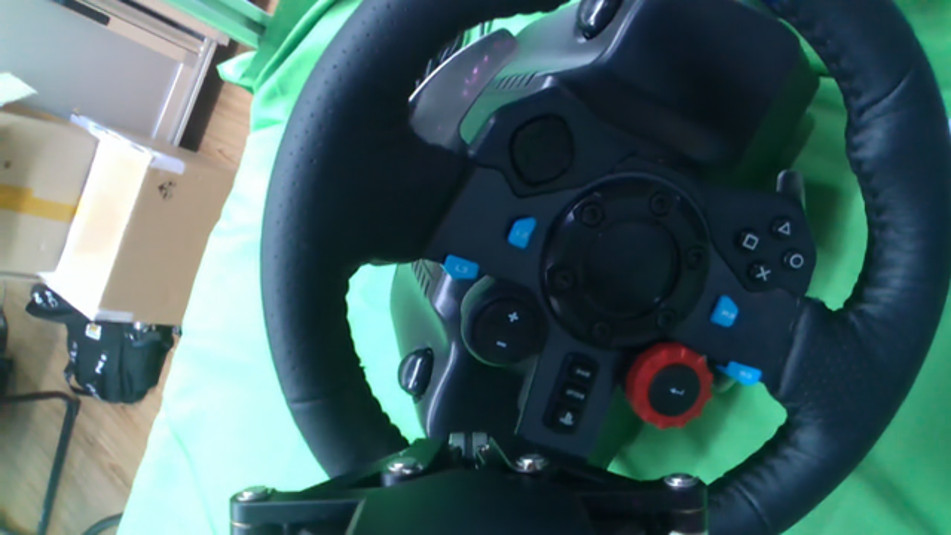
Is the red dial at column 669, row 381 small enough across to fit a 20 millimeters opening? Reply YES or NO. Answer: NO.
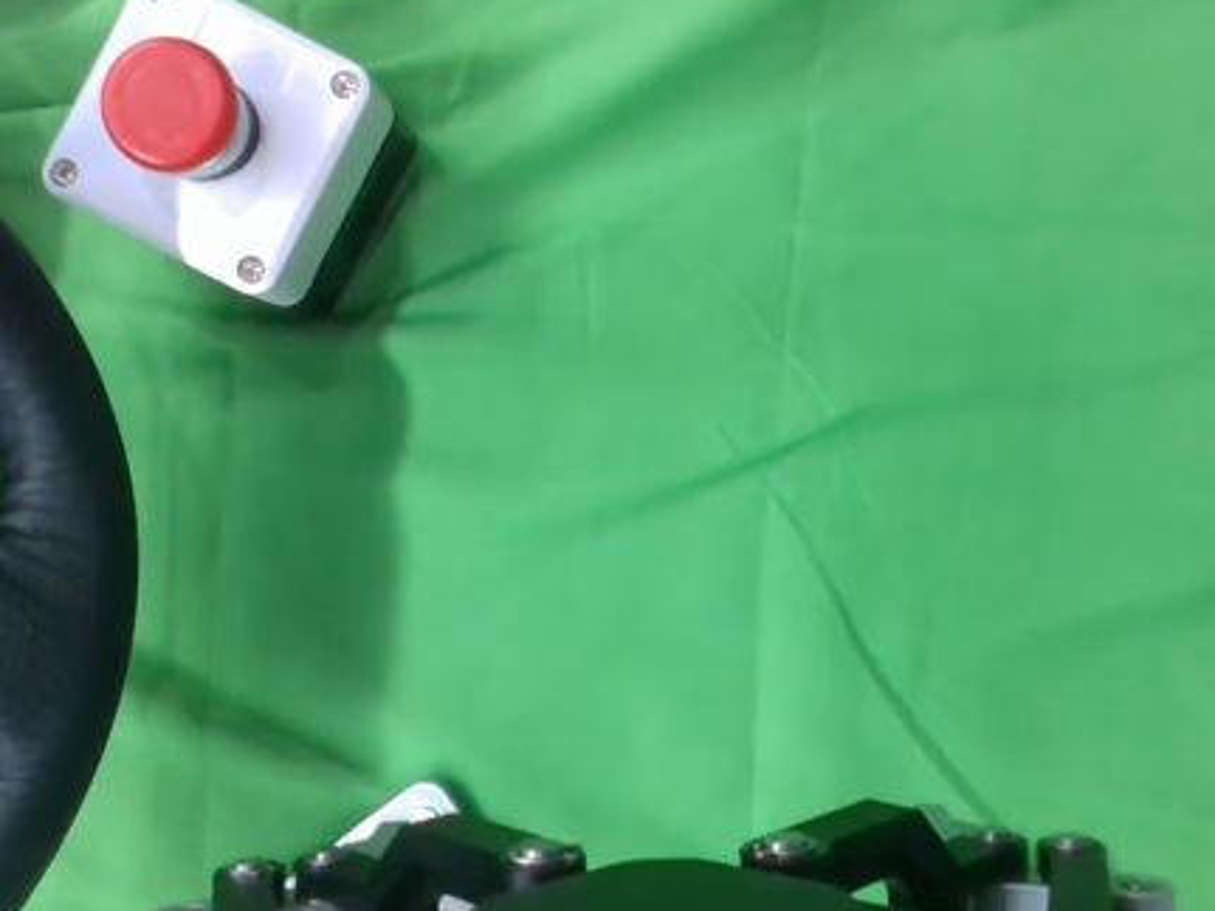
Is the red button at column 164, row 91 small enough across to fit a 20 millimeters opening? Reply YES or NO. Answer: NO.
